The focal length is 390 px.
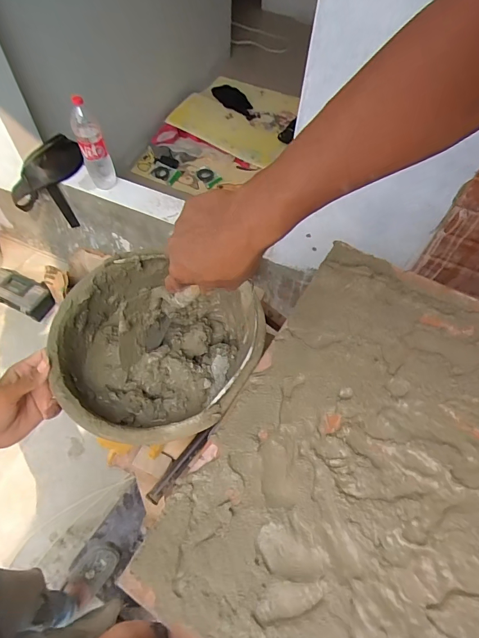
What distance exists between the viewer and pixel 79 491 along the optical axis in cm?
147.3

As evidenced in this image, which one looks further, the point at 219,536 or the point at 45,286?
the point at 45,286

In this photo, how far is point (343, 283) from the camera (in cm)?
52.7

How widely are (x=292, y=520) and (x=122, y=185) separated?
1264 mm

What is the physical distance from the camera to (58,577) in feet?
4.248

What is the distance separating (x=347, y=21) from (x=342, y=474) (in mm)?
760

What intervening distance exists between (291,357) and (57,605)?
1117 mm

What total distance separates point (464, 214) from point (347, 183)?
71.5 centimetres

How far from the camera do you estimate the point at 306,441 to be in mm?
430

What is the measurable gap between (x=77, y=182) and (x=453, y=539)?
145.5 centimetres

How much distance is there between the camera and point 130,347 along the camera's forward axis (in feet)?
1.689

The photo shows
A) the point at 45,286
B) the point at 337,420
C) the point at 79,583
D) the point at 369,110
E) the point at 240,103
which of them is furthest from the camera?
the point at 240,103

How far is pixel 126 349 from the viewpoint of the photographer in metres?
0.513

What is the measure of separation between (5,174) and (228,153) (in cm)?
116.7

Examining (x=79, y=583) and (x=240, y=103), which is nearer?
(x=79, y=583)

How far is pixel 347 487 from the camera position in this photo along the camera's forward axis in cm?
40.6

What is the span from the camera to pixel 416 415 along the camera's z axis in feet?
1.450

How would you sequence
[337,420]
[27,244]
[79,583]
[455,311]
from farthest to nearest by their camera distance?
[27,244] > [79,583] > [455,311] > [337,420]

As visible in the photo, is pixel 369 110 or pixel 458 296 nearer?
pixel 369 110

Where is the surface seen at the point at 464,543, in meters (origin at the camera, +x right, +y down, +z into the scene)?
(0.219, 0.220, 0.378)

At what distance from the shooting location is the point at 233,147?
2.212 m

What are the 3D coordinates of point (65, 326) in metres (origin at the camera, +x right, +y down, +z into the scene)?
(-0.230, 0.010, 0.510)

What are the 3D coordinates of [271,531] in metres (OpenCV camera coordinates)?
(0.032, 0.215, 0.390)
